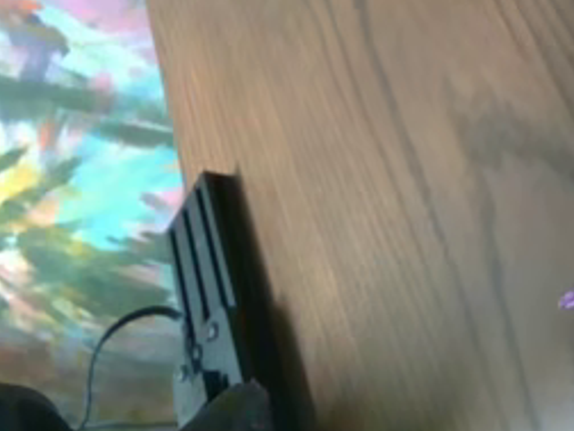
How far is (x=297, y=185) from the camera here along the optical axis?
1.373 ft

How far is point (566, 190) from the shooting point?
25.3 cm

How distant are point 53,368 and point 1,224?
543mm

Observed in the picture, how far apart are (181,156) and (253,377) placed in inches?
9.11

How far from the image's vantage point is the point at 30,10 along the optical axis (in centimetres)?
110.1

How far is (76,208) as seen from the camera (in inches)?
57.24

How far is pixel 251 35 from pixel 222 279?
16.9 centimetres

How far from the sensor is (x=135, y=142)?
1.335 metres

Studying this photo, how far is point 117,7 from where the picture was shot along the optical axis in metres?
1.110

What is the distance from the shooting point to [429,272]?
312 mm

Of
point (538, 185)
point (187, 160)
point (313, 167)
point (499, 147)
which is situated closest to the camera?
point (538, 185)

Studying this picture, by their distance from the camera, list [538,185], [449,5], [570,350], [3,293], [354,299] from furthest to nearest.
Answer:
[3,293], [354,299], [449,5], [538,185], [570,350]

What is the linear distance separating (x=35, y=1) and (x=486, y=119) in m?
0.938

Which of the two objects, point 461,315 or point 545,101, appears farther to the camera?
point 461,315

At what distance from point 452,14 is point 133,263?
4.420 feet

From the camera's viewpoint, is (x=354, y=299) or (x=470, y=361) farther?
(x=354, y=299)

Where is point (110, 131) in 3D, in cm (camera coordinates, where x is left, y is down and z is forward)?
(28.4, -14.3, 130.5)

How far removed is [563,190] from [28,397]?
0.234 metres

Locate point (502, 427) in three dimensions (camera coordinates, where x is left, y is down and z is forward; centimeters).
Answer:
(-7.9, 7.8, 26.6)

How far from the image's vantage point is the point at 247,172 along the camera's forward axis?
474 millimetres

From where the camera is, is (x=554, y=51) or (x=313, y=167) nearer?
(x=554, y=51)

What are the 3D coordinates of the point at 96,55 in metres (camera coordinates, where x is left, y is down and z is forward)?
(0.278, -0.242, 1.176)

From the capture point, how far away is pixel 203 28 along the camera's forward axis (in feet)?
1.892
